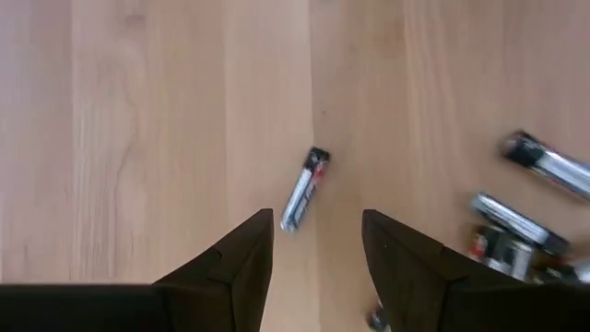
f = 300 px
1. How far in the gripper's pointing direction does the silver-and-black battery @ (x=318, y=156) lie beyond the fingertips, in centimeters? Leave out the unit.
4.8
